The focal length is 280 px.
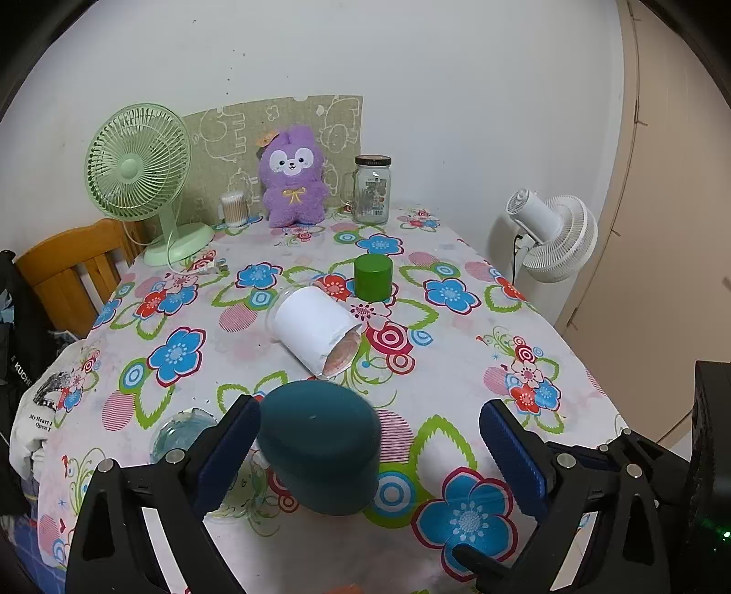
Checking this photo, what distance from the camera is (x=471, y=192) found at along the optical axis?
72.3 centimetres

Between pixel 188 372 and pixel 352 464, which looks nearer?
pixel 352 464

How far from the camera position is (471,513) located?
0.170m

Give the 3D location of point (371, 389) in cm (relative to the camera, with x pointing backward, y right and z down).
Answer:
(-26.3, 0.3, 6.8)

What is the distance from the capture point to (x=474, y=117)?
57.1 cm

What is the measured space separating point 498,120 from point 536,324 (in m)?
0.633

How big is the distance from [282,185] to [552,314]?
1320mm

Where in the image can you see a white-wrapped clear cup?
[315,331]

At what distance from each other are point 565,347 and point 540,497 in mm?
335

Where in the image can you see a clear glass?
(183, 432)

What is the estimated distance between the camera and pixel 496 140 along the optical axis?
624 mm

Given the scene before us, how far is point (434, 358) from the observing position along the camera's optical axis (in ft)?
0.963

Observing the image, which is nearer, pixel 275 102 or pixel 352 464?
pixel 352 464

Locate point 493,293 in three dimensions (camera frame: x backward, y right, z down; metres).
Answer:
(-0.394, 0.189, -0.039)

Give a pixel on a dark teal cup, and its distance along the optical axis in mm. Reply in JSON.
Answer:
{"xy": [320, 453], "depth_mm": 110}

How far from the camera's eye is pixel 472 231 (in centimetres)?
81.4

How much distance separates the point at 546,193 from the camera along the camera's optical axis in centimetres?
77.1

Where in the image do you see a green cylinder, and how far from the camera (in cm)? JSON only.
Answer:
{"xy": [373, 277], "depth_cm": 34.4}

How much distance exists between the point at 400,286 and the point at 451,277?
0.089 meters

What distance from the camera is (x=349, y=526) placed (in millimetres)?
165

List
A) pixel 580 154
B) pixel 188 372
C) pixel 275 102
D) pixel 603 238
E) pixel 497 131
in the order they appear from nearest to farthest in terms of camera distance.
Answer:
pixel 188 372 → pixel 275 102 → pixel 497 131 → pixel 580 154 → pixel 603 238

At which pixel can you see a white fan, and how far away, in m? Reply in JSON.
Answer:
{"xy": [553, 238], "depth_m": 0.635}
